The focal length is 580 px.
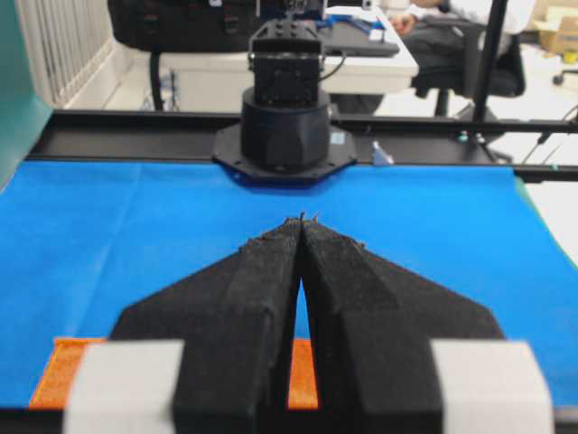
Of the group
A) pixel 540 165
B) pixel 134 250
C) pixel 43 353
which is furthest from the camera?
pixel 540 165

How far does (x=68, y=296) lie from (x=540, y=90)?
3359mm

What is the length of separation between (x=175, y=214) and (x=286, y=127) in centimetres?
18.1

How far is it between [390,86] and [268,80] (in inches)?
28.89

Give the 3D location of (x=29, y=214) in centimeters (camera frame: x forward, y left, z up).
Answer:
(72.6, 31.6, -0.2)

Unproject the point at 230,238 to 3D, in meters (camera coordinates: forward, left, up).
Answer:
(0.688, 0.057, -0.030)

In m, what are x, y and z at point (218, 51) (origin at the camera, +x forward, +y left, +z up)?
(1.286, 0.136, 0.361)

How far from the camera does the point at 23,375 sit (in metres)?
0.495

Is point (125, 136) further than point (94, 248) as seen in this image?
Yes

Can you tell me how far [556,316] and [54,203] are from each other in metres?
0.610

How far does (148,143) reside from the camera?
0.911 metres

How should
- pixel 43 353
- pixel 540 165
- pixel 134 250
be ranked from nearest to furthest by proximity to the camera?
pixel 43 353 → pixel 134 250 → pixel 540 165

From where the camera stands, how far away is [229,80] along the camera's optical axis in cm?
130.3

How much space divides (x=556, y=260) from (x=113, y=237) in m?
0.519

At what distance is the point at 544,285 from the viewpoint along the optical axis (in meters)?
0.621

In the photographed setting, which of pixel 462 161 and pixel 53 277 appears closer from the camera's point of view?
pixel 53 277

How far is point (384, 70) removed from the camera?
1.357 m

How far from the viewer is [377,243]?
0.679 m

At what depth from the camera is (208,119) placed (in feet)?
3.144

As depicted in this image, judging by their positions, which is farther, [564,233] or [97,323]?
[564,233]

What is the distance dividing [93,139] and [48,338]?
0.457 m

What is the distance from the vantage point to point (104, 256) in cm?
65.2

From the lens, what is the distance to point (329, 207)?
2.462 ft
